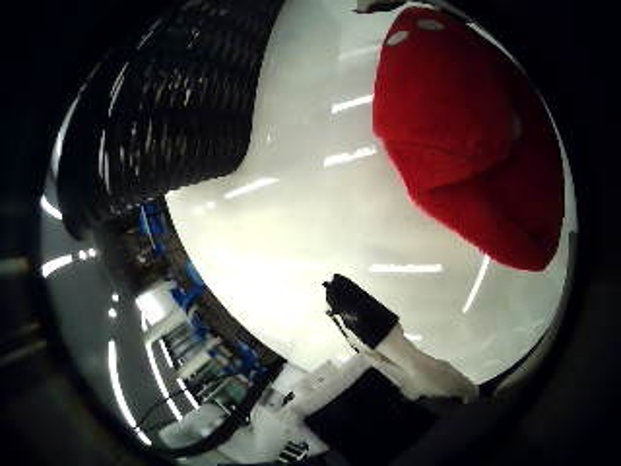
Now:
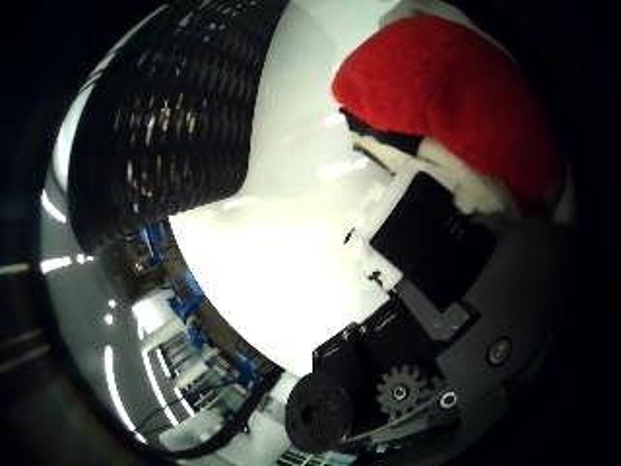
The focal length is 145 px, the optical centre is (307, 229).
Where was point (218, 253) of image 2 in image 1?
[217, 239]
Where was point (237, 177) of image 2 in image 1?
[237, 152]
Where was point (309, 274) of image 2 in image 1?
[317, 259]
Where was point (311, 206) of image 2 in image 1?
[321, 179]
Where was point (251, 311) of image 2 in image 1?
[252, 300]
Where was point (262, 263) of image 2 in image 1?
[264, 247]
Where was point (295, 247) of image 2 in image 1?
[302, 228]
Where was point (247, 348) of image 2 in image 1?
[248, 338]
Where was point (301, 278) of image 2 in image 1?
[308, 264]
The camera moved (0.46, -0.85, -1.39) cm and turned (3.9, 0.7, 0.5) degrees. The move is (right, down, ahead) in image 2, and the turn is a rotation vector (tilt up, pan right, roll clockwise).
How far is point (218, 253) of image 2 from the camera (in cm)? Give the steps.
In image 1: (217, 239)
Lens distortion: too large to triangulate
Depth ≈ 19.0 cm
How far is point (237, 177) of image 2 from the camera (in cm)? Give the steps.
In image 1: (237, 152)
Lens distortion: too large to triangulate
Depth ≈ 11.7 cm
